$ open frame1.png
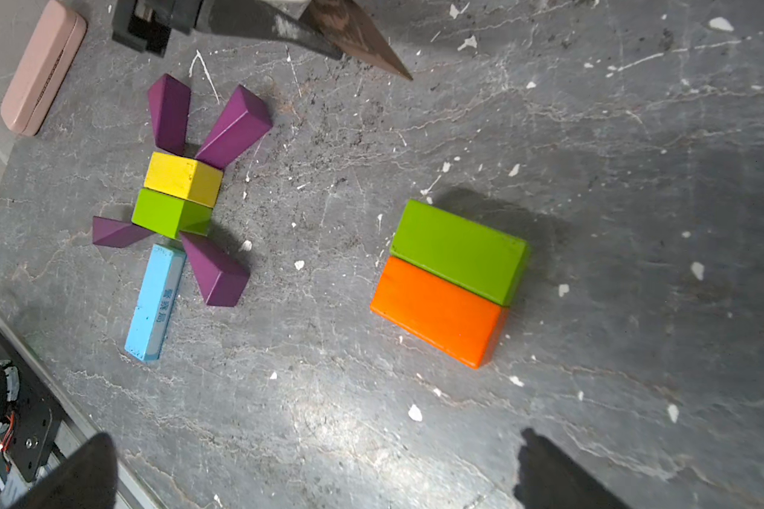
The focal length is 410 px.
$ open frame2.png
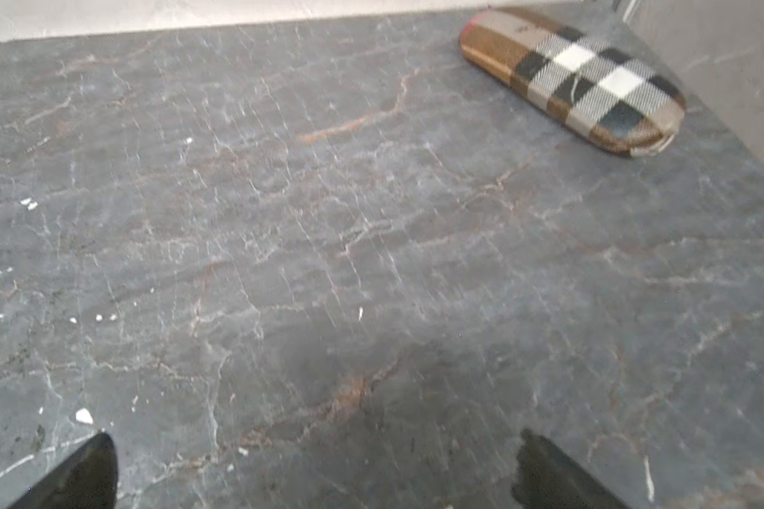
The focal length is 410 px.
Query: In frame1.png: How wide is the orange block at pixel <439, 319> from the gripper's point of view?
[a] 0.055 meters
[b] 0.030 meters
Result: b
